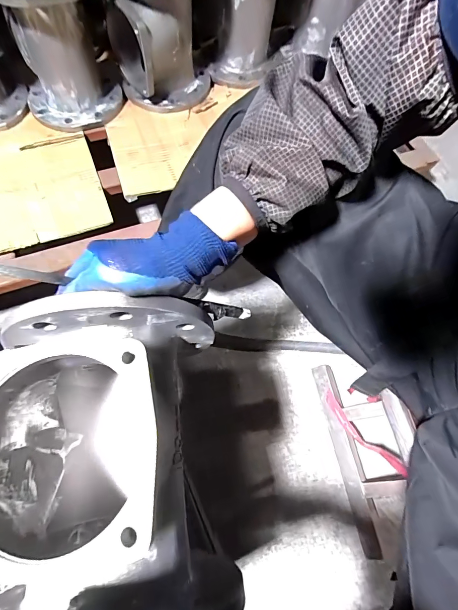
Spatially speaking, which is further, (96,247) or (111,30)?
(111,30)

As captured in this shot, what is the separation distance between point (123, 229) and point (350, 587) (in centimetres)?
74.1

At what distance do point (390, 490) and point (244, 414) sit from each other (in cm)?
26.5

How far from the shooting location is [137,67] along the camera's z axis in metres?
0.778

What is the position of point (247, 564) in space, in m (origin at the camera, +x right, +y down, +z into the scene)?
(0.028, 0.427, 0.539)

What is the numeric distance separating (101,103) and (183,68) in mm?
212

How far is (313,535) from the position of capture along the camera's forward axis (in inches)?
22.42

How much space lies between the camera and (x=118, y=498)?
0.356m

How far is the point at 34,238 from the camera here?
592 mm

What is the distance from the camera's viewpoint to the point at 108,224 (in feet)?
2.080

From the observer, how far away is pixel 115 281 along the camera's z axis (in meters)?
0.249

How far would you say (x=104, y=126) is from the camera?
767mm

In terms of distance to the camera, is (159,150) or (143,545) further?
(159,150)

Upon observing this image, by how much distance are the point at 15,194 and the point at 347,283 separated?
641 millimetres

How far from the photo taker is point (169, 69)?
2.425ft

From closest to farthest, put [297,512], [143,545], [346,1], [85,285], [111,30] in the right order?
[143,545] → [85,285] → [297,512] → [111,30] → [346,1]

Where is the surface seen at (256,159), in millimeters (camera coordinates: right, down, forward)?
(20, -111, 252)

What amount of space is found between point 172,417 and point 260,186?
22.1cm

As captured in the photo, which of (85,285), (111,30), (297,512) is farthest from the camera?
(111,30)

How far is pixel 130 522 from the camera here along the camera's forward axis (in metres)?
0.203

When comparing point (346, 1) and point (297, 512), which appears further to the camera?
point (346, 1)

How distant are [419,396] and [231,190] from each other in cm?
33.0

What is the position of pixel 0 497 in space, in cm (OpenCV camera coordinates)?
(-17.9, 15.1, 24.2)
